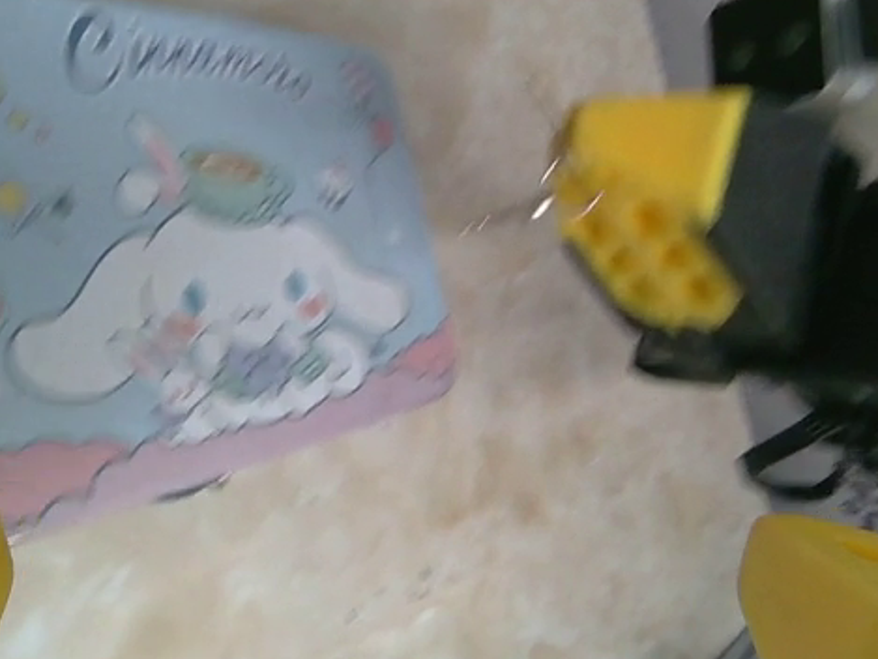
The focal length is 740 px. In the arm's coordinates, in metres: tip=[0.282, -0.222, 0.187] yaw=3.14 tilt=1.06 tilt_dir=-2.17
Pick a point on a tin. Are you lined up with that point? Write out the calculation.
Tin: pixel (122, 234)
Going straight down, the gripper lands at: (55, 544)
Gap right in the picture ~ 0.005 m
Gap up in the picture ~ 0.074 m
Picture right, in the arm's axes = (cos(yaw), sin(yaw)) = (cos(3.14), sin(3.14)) = (-1.000, 0.002)
Picture up, in the arm's axes = (-sin(yaw), cos(yaw)) = (-0.002, -1.000)
Move = gap right * picture right + gap up * picture up = 0.005 * (-1.000, 0.002) + 0.074 * (-0.002, -1.000) = (-0.005, -0.074) m
Goal = tip + move = (0.282, -0.222) + (-0.005, -0.074) = (0.277, -0.296) m
Distance to move = sqrt((-0.005)**2 + (-0.074)**2) = 0.074 m
Lined up (within 0.02 m)? 0.074 >= 0.02, so no
